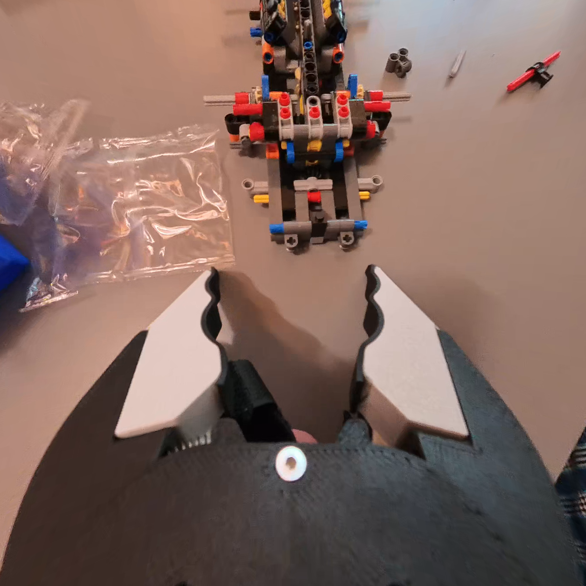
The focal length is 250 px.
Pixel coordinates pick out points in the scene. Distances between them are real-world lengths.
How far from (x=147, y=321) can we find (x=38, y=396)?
0.07 meters

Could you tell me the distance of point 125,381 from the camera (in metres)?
0.07

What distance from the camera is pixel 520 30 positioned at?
18.6 cm

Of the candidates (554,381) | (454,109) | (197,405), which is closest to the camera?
(197,405)

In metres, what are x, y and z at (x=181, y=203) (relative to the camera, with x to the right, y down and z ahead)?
(-0.073, -0.059, 0.162)

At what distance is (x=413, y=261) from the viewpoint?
152 millimetres

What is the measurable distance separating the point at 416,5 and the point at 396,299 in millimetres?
253

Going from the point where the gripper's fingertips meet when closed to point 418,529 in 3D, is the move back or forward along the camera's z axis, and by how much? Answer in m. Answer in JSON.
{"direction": "back", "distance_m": 0.111}

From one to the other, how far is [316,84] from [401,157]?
0.07m

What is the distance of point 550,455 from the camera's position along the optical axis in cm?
12.8

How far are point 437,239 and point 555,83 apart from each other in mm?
153

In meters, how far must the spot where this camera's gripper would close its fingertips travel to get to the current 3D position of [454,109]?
0.16

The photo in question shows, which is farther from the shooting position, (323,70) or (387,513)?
(323,70)

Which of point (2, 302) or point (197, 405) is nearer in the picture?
point (197, 405)

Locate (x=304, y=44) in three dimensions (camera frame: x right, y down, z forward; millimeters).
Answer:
(7, -146, 145)

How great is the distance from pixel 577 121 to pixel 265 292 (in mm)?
244

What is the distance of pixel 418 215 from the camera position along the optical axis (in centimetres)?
15.8

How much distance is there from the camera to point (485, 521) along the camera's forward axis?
0.04 m

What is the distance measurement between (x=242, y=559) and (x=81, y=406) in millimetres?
55

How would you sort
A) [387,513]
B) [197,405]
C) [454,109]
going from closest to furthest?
[387,513], [197,405], [454,109]

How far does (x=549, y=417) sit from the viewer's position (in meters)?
0.13

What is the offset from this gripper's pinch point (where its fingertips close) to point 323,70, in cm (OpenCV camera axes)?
(2.1, -14.4, 2.4)

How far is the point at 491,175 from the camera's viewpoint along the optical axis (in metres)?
0.16

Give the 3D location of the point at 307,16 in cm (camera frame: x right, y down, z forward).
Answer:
(0.9, -17.0, 15.1)

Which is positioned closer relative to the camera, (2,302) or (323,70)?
(2,302)

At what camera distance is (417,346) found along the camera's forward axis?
3.18 inches

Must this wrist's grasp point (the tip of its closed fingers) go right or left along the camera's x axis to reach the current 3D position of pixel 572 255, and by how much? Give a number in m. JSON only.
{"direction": "right", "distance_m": 0.171}
